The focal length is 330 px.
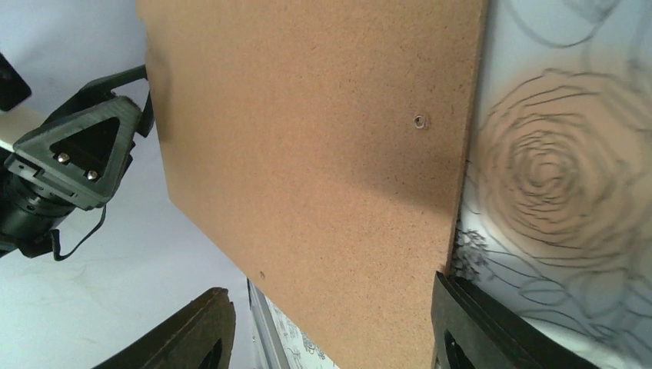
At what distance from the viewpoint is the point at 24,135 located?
22.1 centimetres

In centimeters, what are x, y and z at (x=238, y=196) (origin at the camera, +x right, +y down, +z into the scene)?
(-5.5, 0.6, 20.5)

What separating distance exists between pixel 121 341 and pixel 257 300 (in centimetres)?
23.4

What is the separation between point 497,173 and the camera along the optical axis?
0.252 feet

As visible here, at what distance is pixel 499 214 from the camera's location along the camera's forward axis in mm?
78

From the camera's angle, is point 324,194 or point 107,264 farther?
point 107,264

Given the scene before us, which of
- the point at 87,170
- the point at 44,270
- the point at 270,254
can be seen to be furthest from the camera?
the point at 44,270

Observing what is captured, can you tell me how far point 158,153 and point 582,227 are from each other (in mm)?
443

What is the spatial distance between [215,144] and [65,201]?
15.4 centimetres

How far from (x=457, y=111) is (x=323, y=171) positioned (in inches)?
2.47

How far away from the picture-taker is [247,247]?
0.215m

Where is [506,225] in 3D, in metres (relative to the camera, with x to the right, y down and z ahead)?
(0.042, 0.009, 0.077)

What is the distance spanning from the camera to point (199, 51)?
0.668ft

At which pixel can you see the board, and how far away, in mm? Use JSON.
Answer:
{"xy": [307, 115], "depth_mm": 133}

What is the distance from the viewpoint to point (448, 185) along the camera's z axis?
0.089 metres

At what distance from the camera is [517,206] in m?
0.073

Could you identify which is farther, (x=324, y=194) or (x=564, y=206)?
(x=324, y=194)

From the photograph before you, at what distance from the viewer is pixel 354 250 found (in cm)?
12.9
